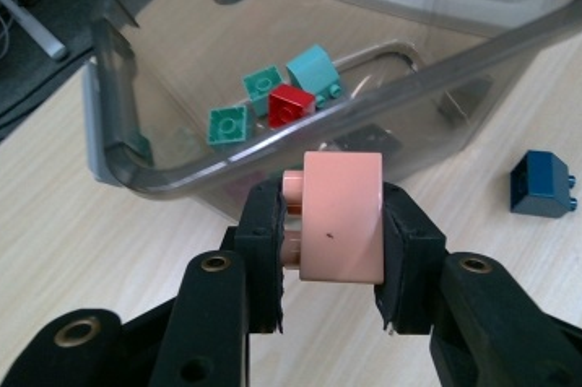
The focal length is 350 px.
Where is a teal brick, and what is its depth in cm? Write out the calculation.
Pixel: (316, 70)
Edge pixels: (297, 85), (334, 67)
Span in pixels = √((334 - 297)² + (85 - 67)²) = 41 px
Real span ≈ 3.4 cm
Distance from the camera = focal length × real span / span in pixels = 350 × 3.4 / 41 = 29.0 cm
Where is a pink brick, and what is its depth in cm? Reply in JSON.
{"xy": [342, 215], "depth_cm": 9.4}
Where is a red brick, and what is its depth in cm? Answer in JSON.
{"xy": [290, 103], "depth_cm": 26.8}
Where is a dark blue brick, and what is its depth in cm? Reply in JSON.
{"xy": [542, 186], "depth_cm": 21.2}
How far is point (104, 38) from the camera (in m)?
0.20
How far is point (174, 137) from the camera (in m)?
0.23
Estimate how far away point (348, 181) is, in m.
0.10
